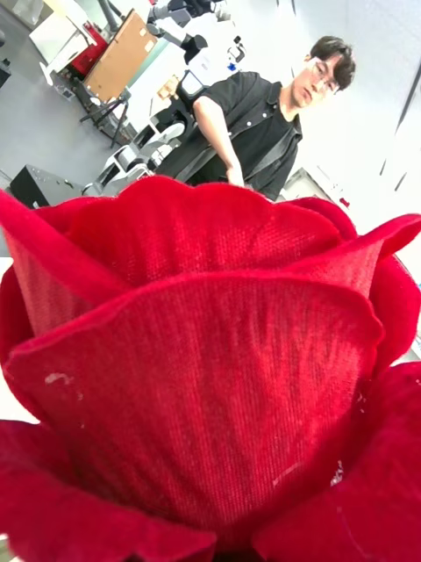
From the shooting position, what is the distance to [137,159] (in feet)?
6.967

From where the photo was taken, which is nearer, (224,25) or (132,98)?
(224,25)

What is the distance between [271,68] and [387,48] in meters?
1.455

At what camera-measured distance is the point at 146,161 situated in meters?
2.143

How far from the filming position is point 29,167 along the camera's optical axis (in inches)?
81.05

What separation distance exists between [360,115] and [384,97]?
0.532 metres

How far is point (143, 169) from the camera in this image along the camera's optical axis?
2.137 metres

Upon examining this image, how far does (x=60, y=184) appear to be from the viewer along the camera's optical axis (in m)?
2.206

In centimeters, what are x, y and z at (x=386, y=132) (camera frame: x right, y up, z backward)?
(211.5, 177.6, -405.8)

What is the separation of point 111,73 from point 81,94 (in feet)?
1.868

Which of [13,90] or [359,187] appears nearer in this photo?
[13,90]

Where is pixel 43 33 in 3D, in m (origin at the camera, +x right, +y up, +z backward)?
(-1.984, 2.973, -4.084)

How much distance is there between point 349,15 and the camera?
3.340 m

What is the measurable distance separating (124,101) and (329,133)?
2827 millimetres

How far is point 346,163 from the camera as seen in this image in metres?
4.689

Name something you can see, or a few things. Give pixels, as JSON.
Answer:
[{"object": "bloom", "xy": [210, 378]}]

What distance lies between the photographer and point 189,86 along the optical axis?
194.0cm

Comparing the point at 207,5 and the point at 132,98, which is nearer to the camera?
the point at 207,5
